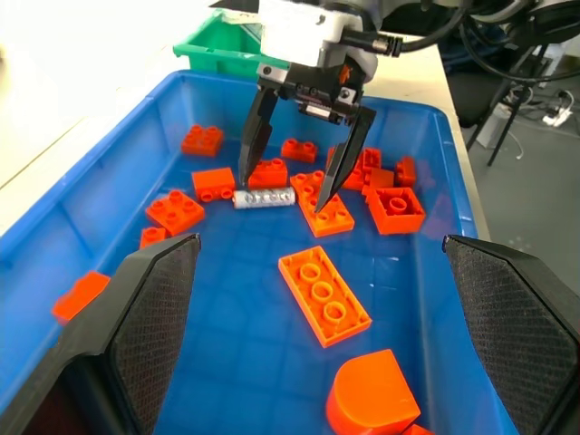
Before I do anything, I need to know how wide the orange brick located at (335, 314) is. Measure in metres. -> approx. 0.030m
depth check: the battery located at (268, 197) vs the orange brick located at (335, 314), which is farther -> the battery
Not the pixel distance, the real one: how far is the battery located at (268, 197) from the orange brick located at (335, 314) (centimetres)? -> approx. 10.1cm
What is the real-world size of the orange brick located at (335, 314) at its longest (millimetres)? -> approx. 58mm
